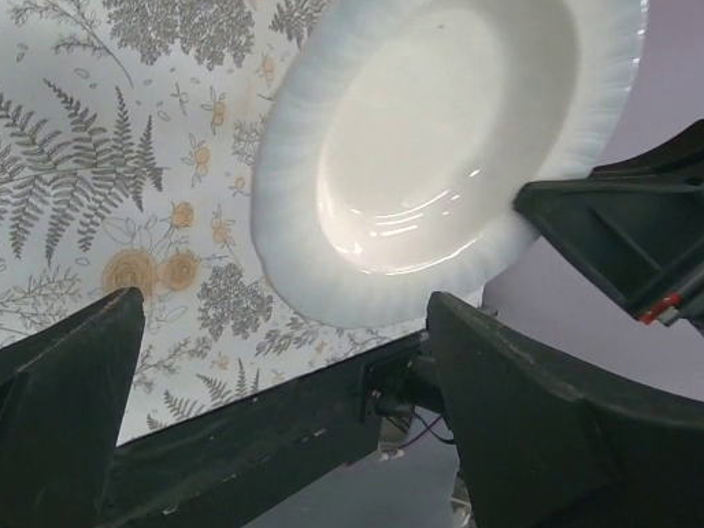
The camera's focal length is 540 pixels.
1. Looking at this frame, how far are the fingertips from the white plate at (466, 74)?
~13.3 cm.
